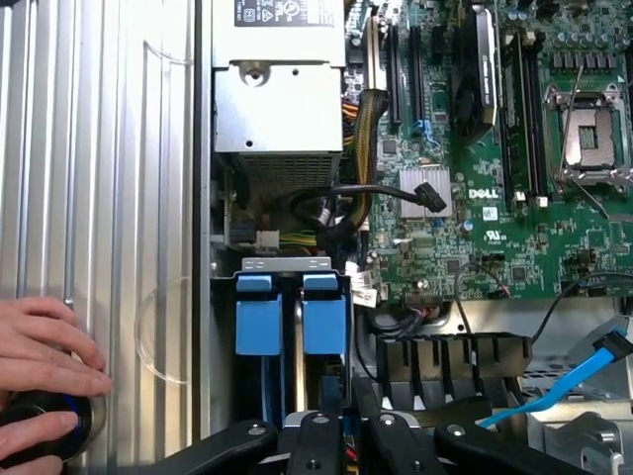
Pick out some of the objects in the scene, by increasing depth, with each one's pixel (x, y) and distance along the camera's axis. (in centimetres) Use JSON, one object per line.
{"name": "black power cable", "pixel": [426, 197], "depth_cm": 28.0}
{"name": "black power cable", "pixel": [419, 318], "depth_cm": 32.3}
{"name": "green motherboard", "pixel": [536, 200], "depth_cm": 33.3}
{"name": "black power cable", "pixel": [405, 318], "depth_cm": 33.3}
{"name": "silver heat sink", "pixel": [438, 177], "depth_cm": 33.4}
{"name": "black power cable", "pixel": [628, 278], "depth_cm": 34.7}
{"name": "metal CPU socket", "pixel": [589, 141], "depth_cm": 35.7}

